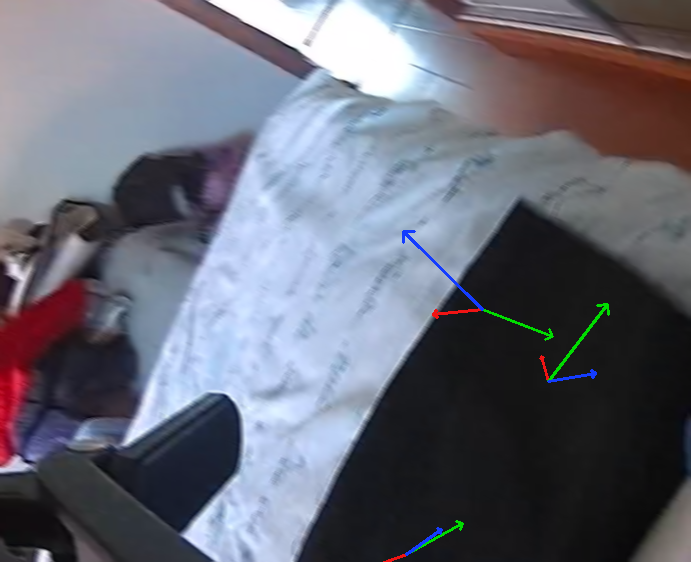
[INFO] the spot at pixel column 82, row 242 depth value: 237 centimetres
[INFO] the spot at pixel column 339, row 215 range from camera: 42 centimetres
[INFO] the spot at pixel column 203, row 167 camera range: 251 centimetres
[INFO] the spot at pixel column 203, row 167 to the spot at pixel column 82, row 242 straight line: 49 centimetres
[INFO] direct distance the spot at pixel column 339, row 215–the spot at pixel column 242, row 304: 17 centimetres
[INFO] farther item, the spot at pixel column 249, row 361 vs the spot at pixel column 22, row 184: The spot at pixel column 22, row 184
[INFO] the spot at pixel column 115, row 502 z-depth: 8 centimetres
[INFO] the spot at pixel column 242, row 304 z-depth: 56 centimetres
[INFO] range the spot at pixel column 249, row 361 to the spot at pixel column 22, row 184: 244 centimetres
